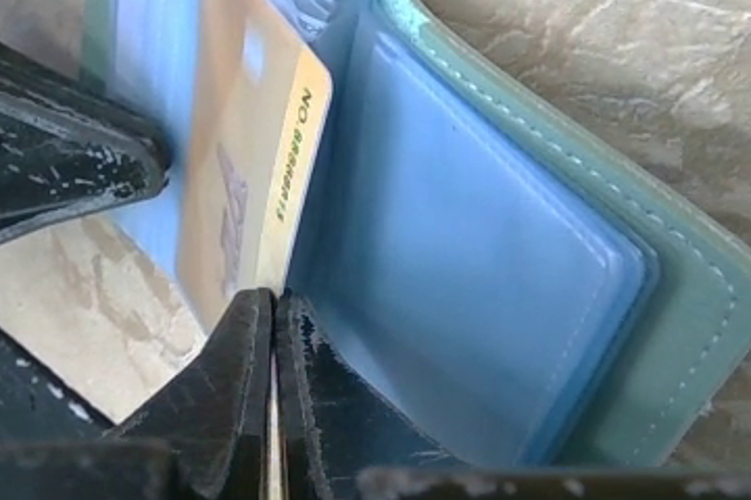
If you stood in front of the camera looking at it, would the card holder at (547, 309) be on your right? no
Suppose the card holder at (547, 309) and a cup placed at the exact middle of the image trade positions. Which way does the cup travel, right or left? right
